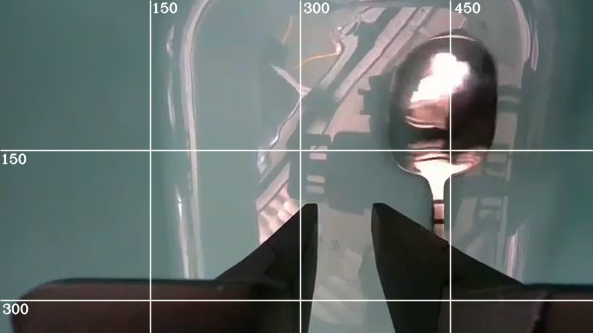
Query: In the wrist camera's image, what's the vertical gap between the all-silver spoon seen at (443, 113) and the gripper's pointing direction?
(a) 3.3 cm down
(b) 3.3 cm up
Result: (b) 3.3 cm up
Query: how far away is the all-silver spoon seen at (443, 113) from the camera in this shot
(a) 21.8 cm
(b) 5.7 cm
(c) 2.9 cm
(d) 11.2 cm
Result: (d) 11.2 cm
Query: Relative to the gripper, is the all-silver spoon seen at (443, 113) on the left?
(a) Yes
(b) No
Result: (b) No
